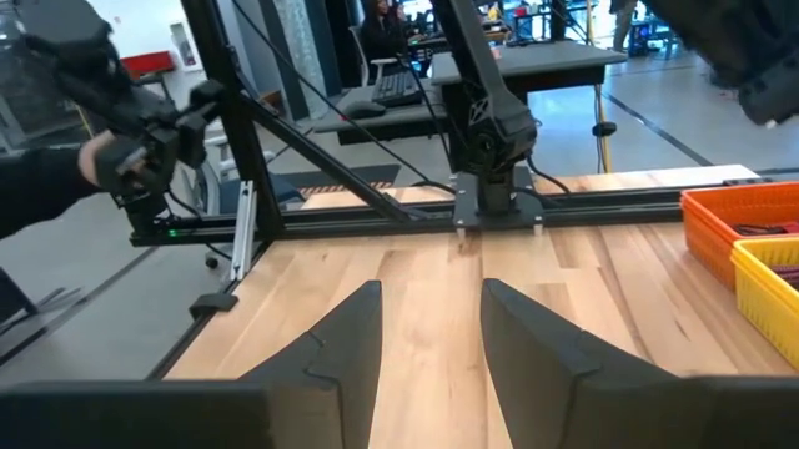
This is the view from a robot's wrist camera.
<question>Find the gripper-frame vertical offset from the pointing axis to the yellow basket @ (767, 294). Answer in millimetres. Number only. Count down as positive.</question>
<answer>115</answer>
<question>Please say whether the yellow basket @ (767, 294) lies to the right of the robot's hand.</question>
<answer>yes</answer>
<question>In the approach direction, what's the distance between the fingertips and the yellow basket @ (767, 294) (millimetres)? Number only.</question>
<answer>198</answer>
